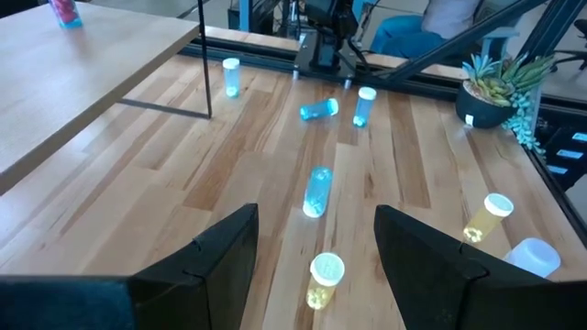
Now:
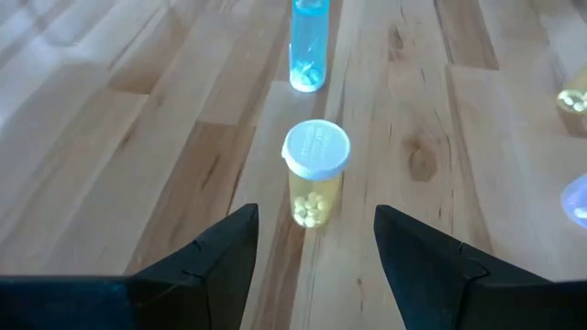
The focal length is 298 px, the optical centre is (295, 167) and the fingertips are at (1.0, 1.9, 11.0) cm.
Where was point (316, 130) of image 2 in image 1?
[328, 259]
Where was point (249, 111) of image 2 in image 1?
[278, 227]
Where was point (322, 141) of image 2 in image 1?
[331, 266]
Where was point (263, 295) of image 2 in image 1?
out of view
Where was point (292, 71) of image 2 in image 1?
[305, 203]
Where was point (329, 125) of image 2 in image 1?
[334, 256]
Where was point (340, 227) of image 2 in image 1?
[334, 310]
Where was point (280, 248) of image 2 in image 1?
[299, 322]
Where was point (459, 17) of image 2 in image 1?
[409, 168]
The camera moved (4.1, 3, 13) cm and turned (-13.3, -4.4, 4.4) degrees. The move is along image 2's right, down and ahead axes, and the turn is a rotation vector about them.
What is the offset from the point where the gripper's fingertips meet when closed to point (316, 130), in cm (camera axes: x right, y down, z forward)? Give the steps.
Same point in image 1: (328, 259)
Lens distortion: small
Without the rotation = (328, 259) rotated by (13.3, 4.4, -4.4) degrees = (354, 184)
Shift in y = 184 − 130 = 54 px
Pixels from centre = 184 − 167 = 17 px
Depth = (focal length × move down − pixels from centre × move ahead) ÷ shift = (298 × 3 − 17 × 13) ÷ 54 = (894 − 221) ÷ 54 = 673 ÷ 54 = 12.5 cm
Right of the camera = (x − centre x) × depth ÷ focal length = (316 − 295) × 12.5 ÷ 298 = 0.9 cm
Down from the camera = (y − centre y) × depth ÷ focal length = (130 − 167) × 12.5 ÷ 298 = -1.6 cm
Offset = (right, down, depth) − fingertips = (0.9, -1.6, 12.5) − (1.0, 1.9, 11.0) = (-0.1, -3.5, 1.5) cm
If I closed now, would that point be between the fingertips? no
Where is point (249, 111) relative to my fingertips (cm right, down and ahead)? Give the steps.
Same point in image 1: (278, 227)
Lens distortion: small
Without the rotation = (278, 227) rotated by (13.3, 4.4, -4.4) degrees = (303, 157)
Shift in x = 303 − 249 = 54 px
Pixels from centre = 303 − 295 = 8 px
Depth = (focal length × move right − pixels from centre × move ahead) ÷ shift = (298 × 4.1 − 8 × 13) ÷ 54 = (1221.8 − 104) ÷ 54 = 1117.8 ÷ 54 = 20.7 cm
Right of the camera = (x − centre x) × depth ÷ focal length = (249 − 295) × 20.7 ÷ 298 = -3.2 cm
Down from the camera = (y − centre y) × depth ÷ focal length = (111 − 167) × 20.7 ÷ 298 = -3.9 cm
Offset = (right, down, depth) − fingertips = (-3.2, -3.9, 20.7) − (1.0, 1.9, 11.0) = (-4.2, -5.8, 9.7) cm
If I closed now, would that point be between the fingertips? no
